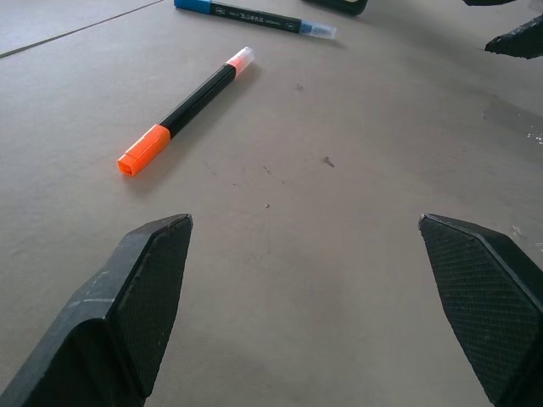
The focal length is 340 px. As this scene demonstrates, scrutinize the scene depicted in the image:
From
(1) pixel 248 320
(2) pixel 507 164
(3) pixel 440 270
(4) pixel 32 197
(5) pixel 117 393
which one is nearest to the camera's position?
(5) pixel 117 393

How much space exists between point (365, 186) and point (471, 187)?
2.70 inches

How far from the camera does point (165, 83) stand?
0.220 m

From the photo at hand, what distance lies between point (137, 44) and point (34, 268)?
0.608 ft

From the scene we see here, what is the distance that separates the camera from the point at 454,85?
287mm

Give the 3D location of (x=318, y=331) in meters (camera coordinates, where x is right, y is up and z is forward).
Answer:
(0.018, -0.048, 0.129)

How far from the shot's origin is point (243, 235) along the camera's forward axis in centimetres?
15.4

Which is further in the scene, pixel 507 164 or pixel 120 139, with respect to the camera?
pixel 507 164

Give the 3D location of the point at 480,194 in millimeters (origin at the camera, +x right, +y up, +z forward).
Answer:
(124, 6, 197)

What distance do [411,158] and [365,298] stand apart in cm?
11.0

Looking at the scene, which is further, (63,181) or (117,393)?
(63,181)

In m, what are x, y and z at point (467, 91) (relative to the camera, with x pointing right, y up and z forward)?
(0.167, 0.098, 0.284)

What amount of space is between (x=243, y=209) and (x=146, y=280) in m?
0.098

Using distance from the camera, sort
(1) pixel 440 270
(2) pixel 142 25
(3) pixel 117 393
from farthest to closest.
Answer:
1. (2) pixel 142 25
2. (1) pixel 440 270
3. (3) pixel 117 393

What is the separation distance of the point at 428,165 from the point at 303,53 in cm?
14.3

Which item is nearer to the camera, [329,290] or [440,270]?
[440,270]

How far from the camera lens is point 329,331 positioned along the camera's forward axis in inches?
5.08

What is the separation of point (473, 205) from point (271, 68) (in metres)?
0.168

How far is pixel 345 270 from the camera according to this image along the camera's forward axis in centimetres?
14.9

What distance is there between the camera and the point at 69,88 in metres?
0.201

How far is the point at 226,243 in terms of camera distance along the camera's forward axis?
0.492 ft

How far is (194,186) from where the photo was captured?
16.9cm

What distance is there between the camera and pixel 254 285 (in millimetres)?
138
